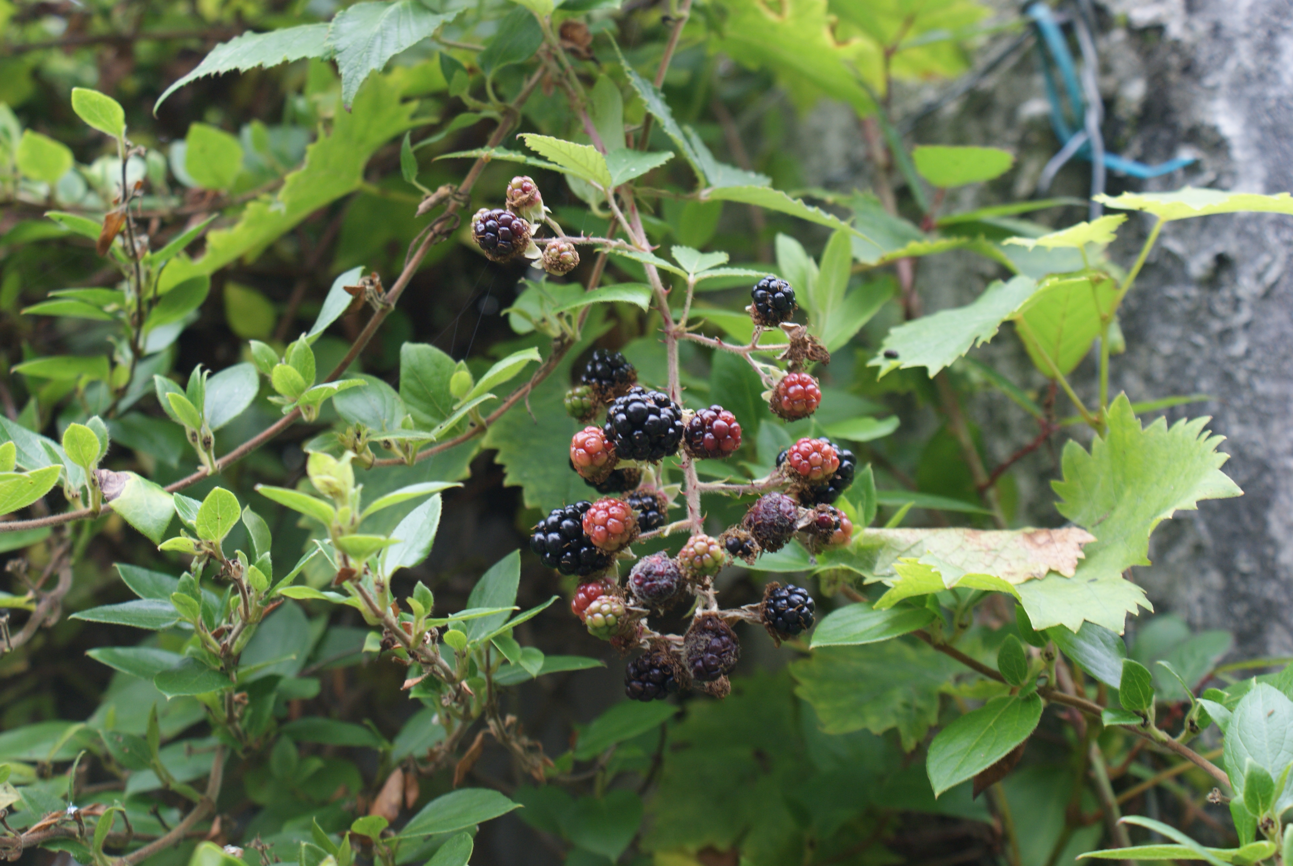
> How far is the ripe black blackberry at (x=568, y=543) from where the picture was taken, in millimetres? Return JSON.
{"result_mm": 186}
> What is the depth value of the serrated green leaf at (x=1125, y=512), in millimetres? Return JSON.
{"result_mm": 213}
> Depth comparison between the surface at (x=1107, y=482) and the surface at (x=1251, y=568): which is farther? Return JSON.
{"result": "surface at (x=1251, y=568)"}
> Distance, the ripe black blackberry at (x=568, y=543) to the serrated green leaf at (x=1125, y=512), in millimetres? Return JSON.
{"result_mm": 128}
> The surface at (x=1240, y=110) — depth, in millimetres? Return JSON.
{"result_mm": 291}
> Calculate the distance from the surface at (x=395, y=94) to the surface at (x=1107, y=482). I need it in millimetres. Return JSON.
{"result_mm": 227}
